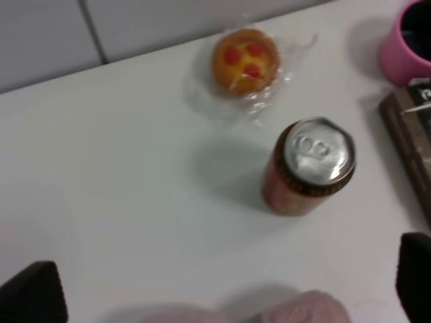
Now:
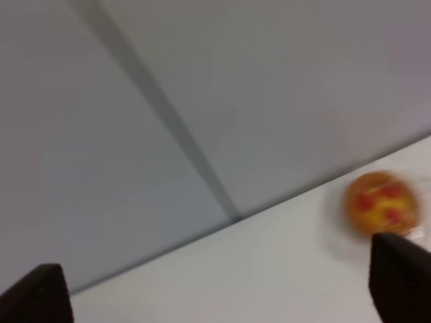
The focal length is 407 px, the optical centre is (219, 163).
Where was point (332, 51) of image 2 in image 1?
out of view
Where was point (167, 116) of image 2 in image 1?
out of view
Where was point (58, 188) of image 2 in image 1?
out of view
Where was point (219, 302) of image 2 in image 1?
[123, 114]
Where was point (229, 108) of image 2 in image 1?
out of view
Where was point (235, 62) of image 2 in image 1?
out of view
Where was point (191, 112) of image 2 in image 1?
out of view
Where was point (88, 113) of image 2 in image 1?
out of view
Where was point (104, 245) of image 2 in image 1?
[4, 34]
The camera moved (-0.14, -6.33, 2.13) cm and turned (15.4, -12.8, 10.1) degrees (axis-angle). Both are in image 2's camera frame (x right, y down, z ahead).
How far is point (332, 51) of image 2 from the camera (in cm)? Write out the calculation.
In image 1: out of view, so can't triangulate
Estimated depth ≈ 31.7 cm
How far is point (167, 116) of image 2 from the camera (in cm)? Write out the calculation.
In image 1: out of view, so can't triangulate
Estimated depth ≈ 31.2 cm
